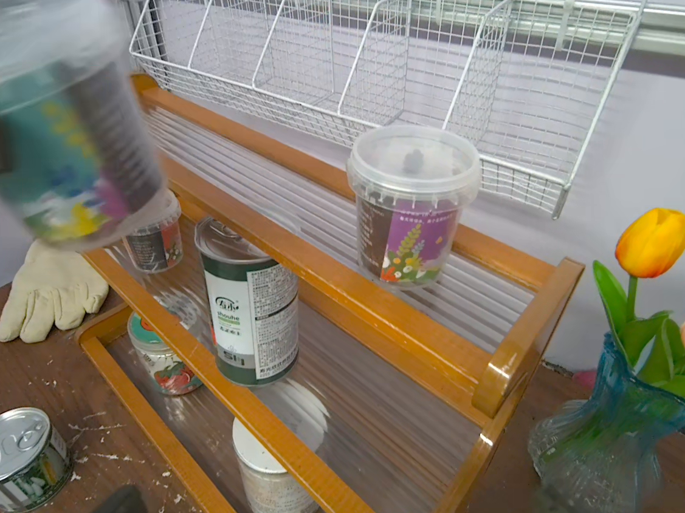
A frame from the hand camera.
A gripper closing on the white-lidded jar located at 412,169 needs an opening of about 6 centimeters.
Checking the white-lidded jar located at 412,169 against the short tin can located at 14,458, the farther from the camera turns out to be the short tin can.
